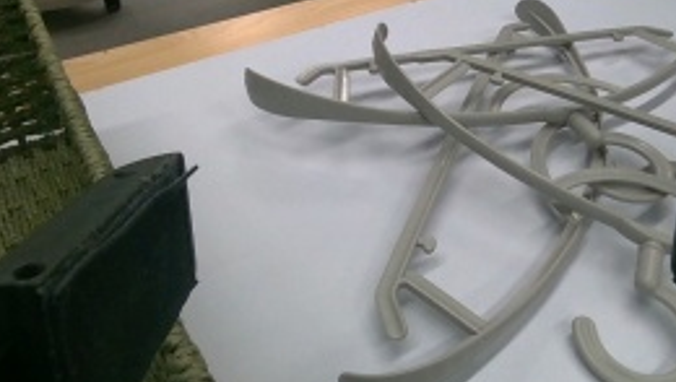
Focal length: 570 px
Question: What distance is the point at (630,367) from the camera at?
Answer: Measured from the camera, the point at (630,367) is 26.6 cm away.

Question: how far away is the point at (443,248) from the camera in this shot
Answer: The point at (443,248) has a depth from the camera of 32.0 cm.

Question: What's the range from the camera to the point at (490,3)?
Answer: Seen from the camera, the point at (490,3) lies at a depth of 55.7 cm.

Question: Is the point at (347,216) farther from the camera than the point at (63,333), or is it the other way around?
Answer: Comparing the point at (63,333) and the point at (347,216), the more distant object is the point at (347,216).

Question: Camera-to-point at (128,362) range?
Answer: The depth of the point at (128,362) is 7.8 cm.

